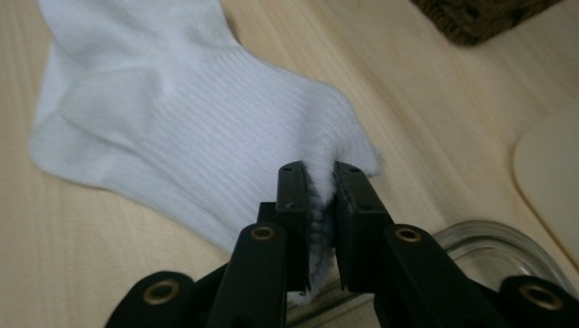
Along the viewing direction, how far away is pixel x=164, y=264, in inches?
4.8 inches
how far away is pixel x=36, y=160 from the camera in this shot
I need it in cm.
12.6 centimeters
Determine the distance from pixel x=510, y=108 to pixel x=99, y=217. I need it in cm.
20.0 centimeters
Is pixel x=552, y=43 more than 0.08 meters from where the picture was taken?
yes
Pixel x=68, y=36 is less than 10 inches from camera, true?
yes
